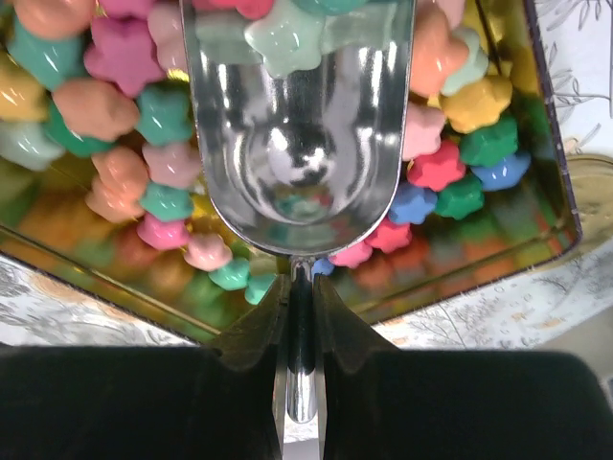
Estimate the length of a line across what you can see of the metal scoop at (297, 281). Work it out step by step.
True size ≈ 10.1 cm
Edge pixels: (297, 71), (297, 421)
Size in the image = 421 - 71 = 350 px
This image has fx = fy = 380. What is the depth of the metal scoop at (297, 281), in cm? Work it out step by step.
Depth = focal length * true size / size in the image = 380 * 10.1 / 350 = 11.0 cm
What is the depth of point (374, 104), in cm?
10.0
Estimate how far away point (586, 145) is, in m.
0.173
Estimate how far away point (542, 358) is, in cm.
3.4
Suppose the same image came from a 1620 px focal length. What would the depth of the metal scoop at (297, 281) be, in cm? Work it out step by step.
Depth = focal length * true size / size in the image = 1620 * 10.1 / 350 = 46.7 cm
